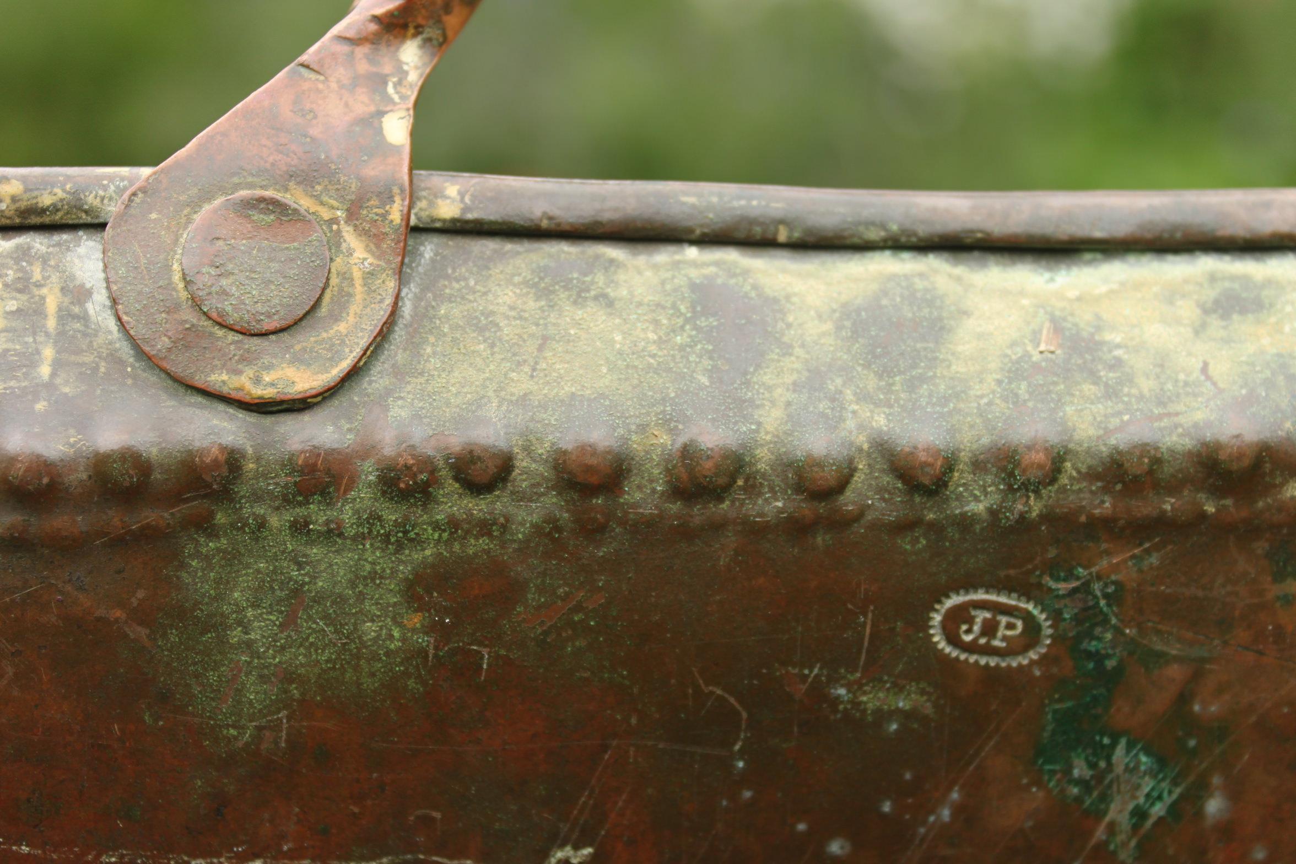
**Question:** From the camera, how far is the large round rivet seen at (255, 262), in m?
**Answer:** 0.176

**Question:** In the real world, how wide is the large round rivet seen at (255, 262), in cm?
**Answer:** 1.4

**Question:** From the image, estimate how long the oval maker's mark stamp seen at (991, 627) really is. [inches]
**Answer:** 0.5

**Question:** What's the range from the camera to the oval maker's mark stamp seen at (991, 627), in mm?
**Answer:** 183

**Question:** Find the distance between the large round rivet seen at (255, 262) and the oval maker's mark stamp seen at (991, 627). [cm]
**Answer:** 8.3

